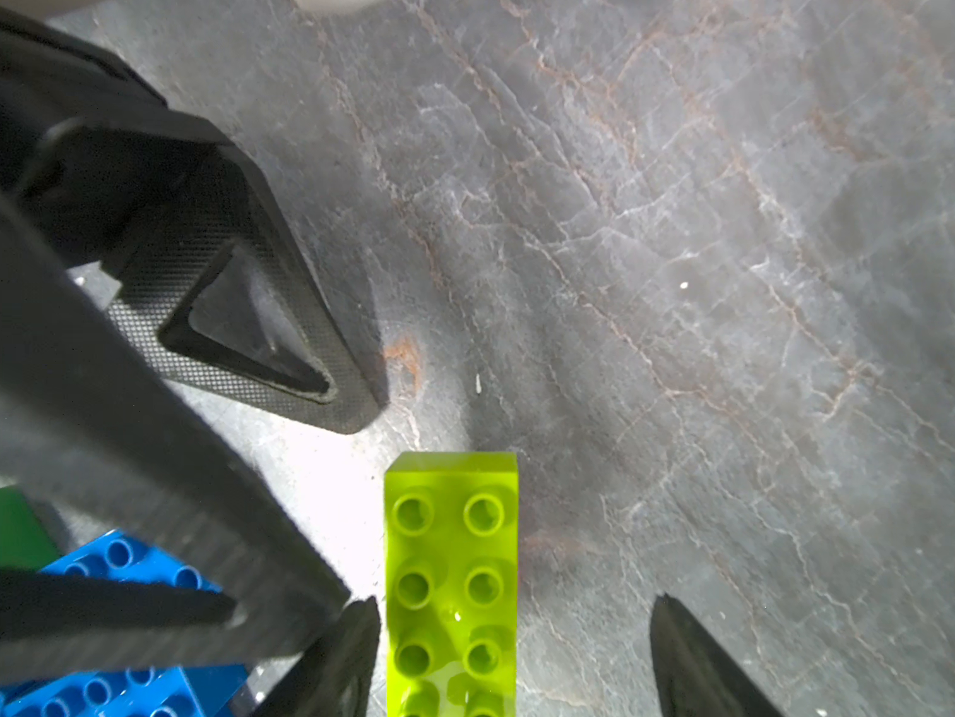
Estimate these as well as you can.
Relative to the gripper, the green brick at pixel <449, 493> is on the left.
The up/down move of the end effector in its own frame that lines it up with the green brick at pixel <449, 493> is 0.02m up.
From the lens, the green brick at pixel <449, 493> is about 0.10m away.
